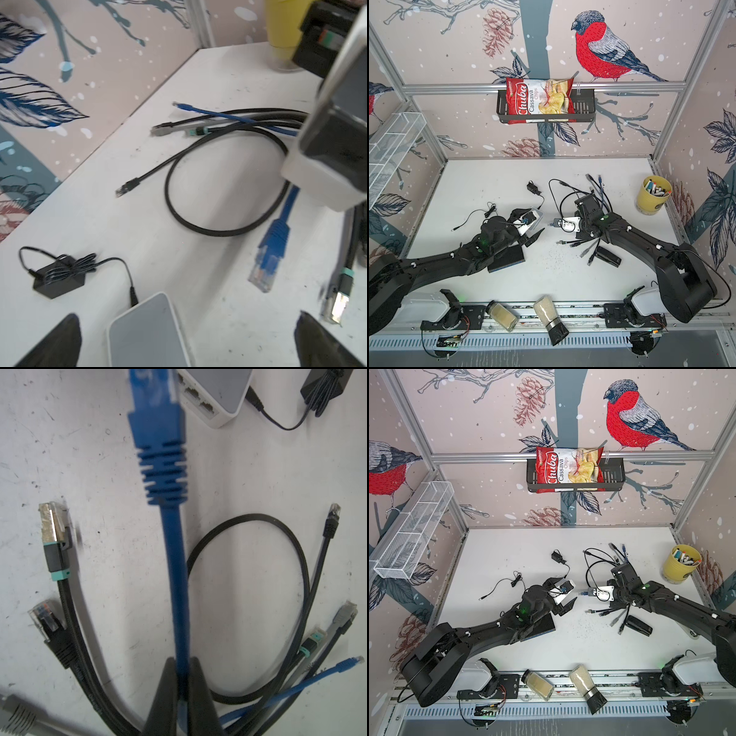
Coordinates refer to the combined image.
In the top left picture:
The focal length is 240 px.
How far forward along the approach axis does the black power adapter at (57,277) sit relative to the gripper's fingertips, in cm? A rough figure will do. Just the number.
13
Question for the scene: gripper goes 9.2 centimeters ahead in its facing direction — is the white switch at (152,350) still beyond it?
no
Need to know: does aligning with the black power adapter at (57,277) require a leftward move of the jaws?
yes
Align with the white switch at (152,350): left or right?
left
